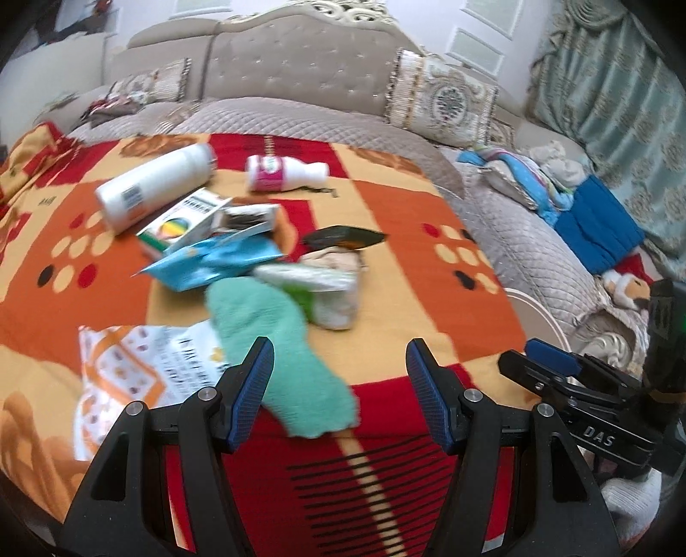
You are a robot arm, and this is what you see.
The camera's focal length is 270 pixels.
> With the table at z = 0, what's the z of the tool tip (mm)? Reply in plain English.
The tips are 70 millimeters up.
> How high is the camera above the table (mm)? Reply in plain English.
It's 187 millimeters up.
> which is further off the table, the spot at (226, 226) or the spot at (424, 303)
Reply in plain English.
The spot at (226, 226) is higher.
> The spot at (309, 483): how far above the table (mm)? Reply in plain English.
It's 0 millimeters up.
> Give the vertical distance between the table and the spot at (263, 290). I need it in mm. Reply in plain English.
Its height is 50 millimeters.
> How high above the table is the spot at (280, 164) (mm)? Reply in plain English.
It's 42 millimeters up.
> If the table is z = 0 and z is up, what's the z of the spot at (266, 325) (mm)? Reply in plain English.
It's 47 millimeters up.
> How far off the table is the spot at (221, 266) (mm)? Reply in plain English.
Its height is 42 millimeters.
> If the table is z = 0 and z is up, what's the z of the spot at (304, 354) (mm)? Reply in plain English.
It's 44 millimeters up.
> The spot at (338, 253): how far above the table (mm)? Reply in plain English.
It's 41 millimeters up.
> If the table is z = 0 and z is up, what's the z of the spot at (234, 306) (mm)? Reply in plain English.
It's 48 millimeters up.
